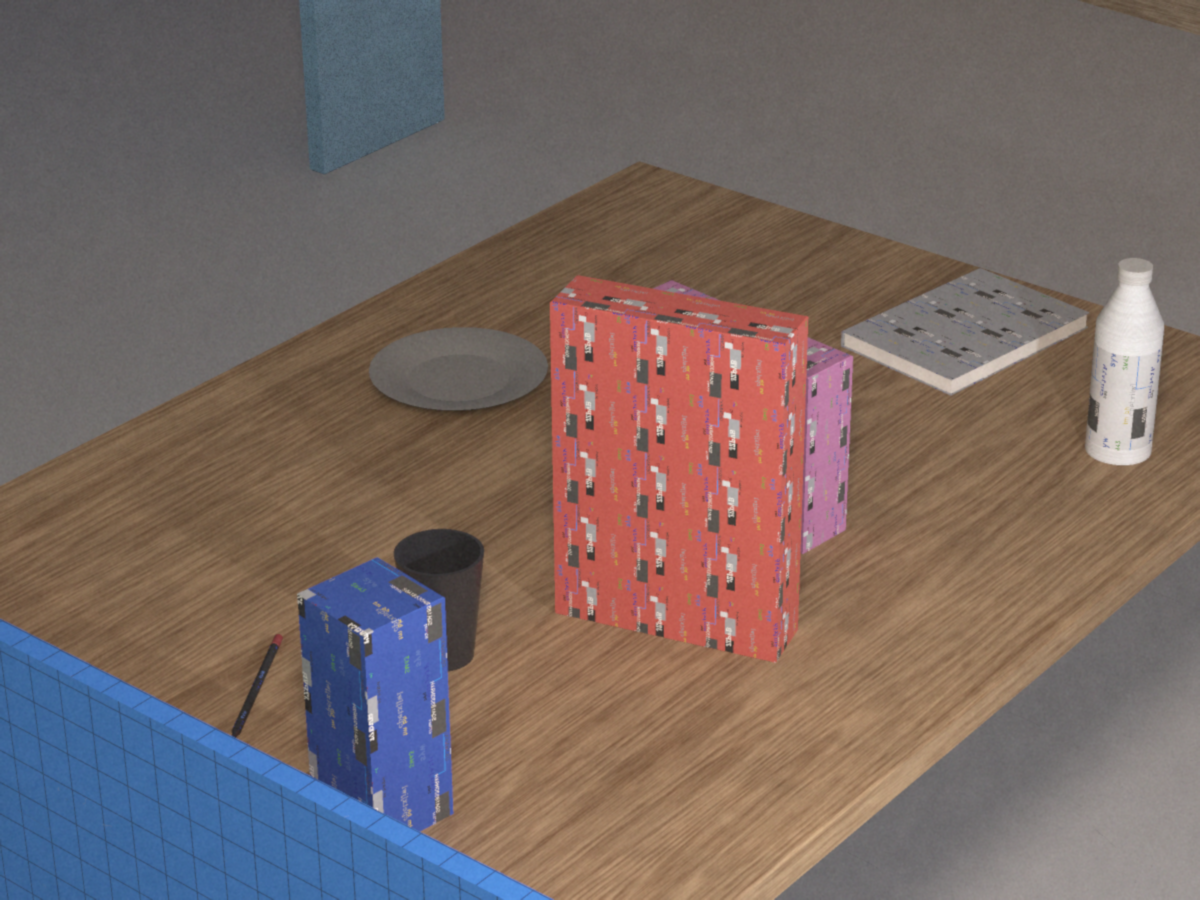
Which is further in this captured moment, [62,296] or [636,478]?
[62,296]

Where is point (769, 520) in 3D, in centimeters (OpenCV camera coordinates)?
(13.2, 5.5, 218.0)

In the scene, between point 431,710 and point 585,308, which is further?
point 585,308

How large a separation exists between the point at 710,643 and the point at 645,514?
0.402 ft

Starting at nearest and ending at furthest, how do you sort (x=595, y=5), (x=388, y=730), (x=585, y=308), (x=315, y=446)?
(x=388, y=730) < (x=585, y=308) < (x=315, y=446) < (x=595, y=5)

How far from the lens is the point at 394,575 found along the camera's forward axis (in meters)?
2.001

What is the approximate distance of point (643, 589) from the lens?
226.0 cm

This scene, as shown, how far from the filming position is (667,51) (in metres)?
5.295

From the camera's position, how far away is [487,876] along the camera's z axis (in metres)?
1.839

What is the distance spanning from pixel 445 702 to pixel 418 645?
6.3cm

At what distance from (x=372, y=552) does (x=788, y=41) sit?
3117mm

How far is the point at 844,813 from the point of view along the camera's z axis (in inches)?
81.54

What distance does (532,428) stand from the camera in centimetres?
258.6

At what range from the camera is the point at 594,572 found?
7.454 feet

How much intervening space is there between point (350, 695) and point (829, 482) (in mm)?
568

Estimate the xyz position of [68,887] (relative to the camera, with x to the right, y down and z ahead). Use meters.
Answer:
(-0.413, 0.340, 2.169)

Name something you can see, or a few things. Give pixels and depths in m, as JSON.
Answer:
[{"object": "pen", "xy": [256, 685], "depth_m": 2.206}, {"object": "cup", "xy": [451, 578], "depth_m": 2.181}]

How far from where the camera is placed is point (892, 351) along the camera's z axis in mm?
2680
